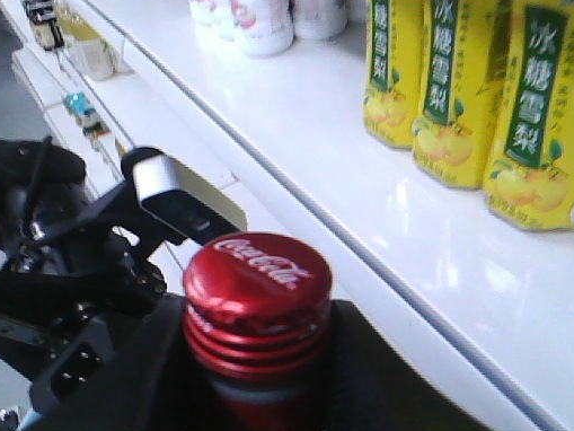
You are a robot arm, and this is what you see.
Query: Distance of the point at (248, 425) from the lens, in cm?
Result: ~8.8 cm
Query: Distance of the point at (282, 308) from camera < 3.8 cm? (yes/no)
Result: no
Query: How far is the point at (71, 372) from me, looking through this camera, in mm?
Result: ~249 mm
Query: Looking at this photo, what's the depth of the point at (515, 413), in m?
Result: ~0.273 m
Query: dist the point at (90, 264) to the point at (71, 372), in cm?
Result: ~5.7 cm
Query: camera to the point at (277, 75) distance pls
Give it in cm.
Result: ~57.0 cm
